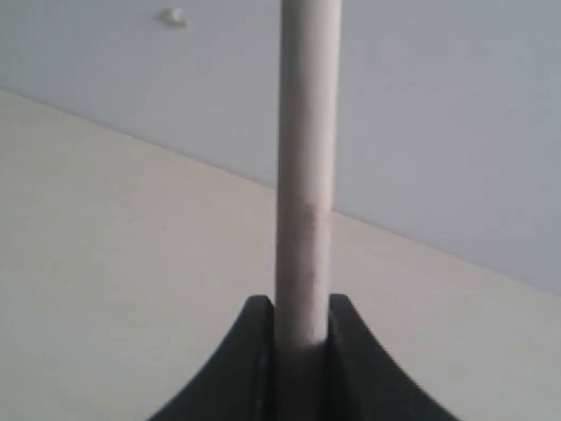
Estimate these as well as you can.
Input: Would the paint brush handle located at 307,157 be farther from the viewpoint than the surface at 541,122?
Output: No
Input: Range to the surface at 191,383? A rough figure will do.
Output: Around 8 centimeters
Input: Depth to the surface at 492,257, please. A rough figure will do.
Output: Around 53 centimeters
Input: Quick check: how far is the surface at 541,122 from the paint brush handle located at 307,157? A rough figure will do.
Output: Around 42 centimeters
Input: When you look at this photo, can you tell me which of the two, the surface at 14,193 or the surface at 174,347, is positioned farther away from the camera that took it?
Output: The surface at 14,193
